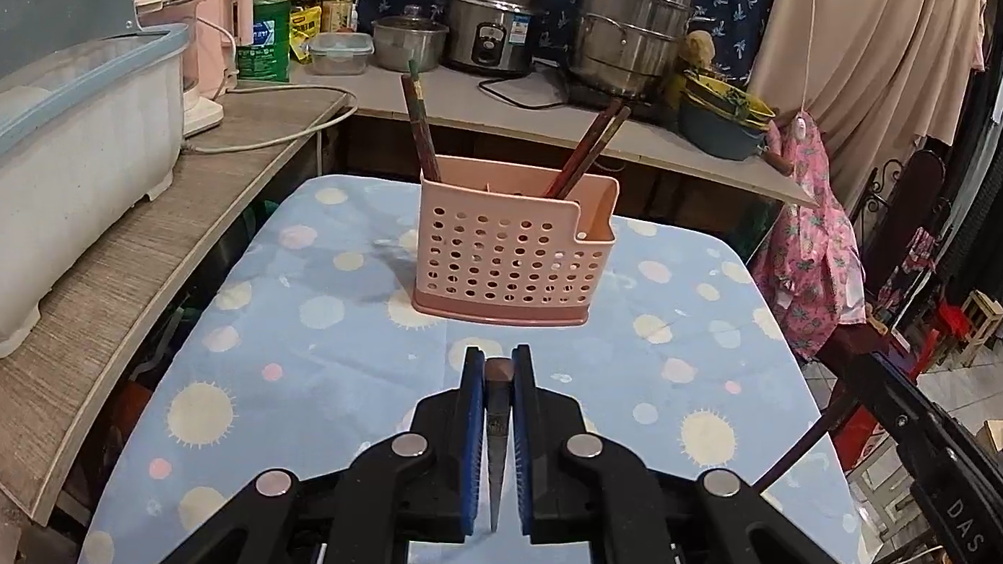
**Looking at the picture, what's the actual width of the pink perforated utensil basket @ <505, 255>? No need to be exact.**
Looks like 18 centimeters.

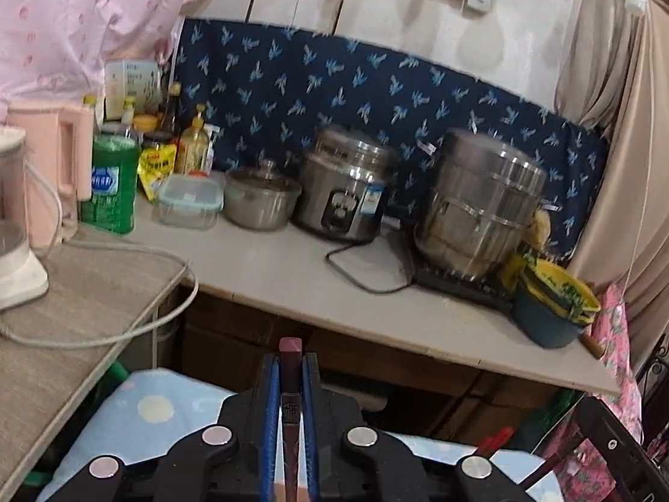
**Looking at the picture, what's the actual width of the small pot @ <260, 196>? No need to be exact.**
Looks like 17 centimeters.

